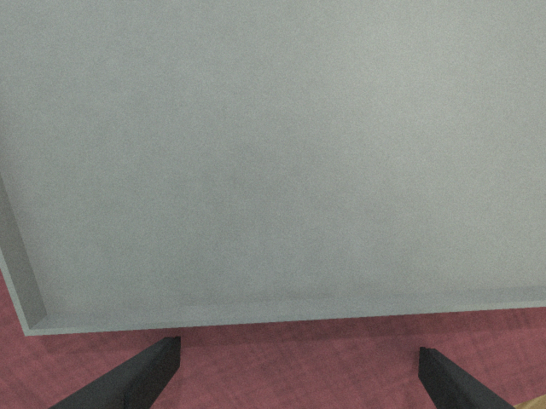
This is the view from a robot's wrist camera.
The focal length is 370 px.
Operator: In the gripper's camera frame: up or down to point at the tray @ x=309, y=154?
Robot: Up.
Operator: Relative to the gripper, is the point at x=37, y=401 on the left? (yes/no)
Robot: Yes.
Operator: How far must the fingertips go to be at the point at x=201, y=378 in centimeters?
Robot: 4.1 centimetres.
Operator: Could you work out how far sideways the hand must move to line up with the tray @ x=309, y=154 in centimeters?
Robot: 0.3 centimetres to the right.
